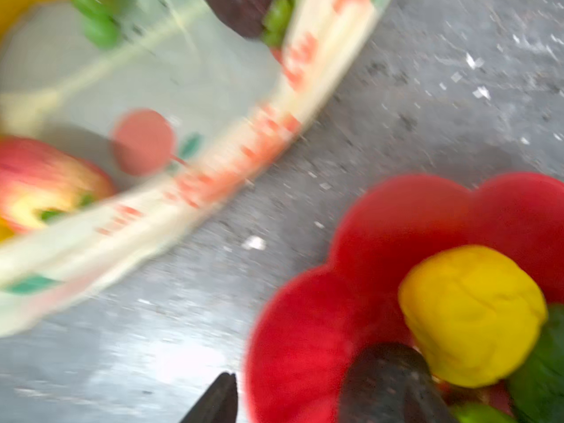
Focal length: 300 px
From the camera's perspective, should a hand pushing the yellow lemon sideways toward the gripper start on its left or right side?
Right.
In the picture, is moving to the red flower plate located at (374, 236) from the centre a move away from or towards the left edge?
Away from.
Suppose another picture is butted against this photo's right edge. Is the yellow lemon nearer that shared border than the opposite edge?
Yes.
